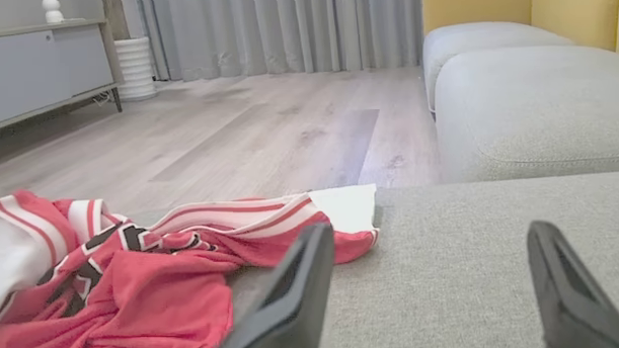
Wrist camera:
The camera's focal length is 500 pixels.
Checking: how far is the spot at pixel (448, 3) from the spot at pixel (378, 38)?
[a] 2.19 m
[b] 10.50 m
[c] 4.79 m
[d] 1.00 m
d
How far is the spot at pixel (226, 232) to the spot at pixel (47, 94)?
[a] 1.49 m
[b] 2.45 m
[c] 0.55 m
[d] 0.90 m
b
How much distance separates the camera from the spot at pixel (226, 232)?
[a] 0.13 m
[b] 0.07 m
[c] 0.35 m
[d] 0.21 m
c
Next, the distance between the spot at pixel (172, 292) and the spot at pixel (200, 49).
[a] 2.44 m
[b] 3.89 m
b
